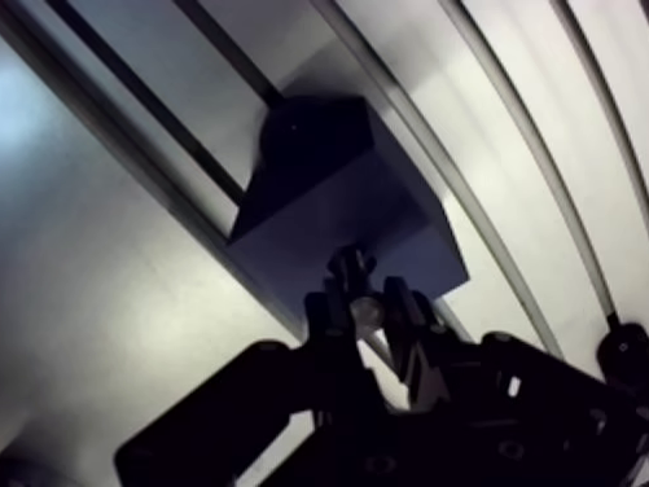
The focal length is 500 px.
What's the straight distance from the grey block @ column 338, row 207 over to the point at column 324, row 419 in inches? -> 4.0
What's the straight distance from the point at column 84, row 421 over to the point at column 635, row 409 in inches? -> 15.8
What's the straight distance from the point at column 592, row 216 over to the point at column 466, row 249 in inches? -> 3.3
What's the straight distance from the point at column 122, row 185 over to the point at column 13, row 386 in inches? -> 9.3
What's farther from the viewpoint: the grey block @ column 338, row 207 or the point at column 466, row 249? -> point at column 466, row 249
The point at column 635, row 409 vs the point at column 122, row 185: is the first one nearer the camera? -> yes
